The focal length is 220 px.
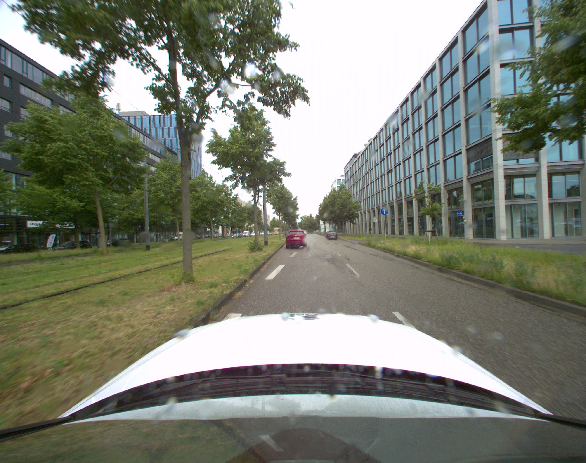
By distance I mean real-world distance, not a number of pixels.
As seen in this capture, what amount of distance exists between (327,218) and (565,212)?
47.1 metres

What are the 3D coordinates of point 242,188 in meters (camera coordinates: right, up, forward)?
(-4.27, 3.19, 17.08)

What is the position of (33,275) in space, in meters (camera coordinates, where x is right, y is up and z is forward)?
(-10.41, -1.74, 8.66)

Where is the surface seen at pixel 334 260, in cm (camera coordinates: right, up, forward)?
(188, -151, 1105)

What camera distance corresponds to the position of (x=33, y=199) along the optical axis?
22466 mm

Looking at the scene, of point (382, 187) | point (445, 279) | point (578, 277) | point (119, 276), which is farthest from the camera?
point (382, 187)

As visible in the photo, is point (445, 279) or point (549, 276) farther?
point (445, 279)

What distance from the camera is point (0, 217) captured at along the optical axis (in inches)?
1147

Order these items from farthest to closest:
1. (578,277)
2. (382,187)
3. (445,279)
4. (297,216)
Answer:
(297,216), (382,187), (445,279), (578,277)

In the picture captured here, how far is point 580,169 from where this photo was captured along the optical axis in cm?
2155

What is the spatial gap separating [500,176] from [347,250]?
62.2 ft

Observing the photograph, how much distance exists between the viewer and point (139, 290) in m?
5.48

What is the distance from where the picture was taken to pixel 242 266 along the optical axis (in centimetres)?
828

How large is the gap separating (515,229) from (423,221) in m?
16.7

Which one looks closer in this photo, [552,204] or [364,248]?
[364,248]

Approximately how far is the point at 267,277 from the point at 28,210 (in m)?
28.9

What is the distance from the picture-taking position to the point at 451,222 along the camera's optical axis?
33886 millimetres

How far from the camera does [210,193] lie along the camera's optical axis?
33.3 metres

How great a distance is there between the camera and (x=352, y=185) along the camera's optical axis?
78.7m

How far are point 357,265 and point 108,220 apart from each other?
33.6 meters

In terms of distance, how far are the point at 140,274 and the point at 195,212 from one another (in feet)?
89.4

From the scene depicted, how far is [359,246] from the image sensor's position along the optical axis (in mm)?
19412
